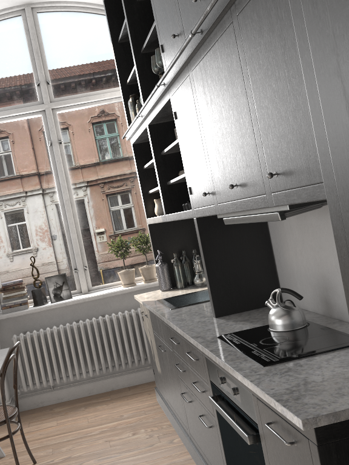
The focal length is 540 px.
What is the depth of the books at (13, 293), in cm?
523.7
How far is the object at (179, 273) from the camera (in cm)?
450.8
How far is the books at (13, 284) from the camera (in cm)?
523.0
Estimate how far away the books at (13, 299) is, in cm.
523.6
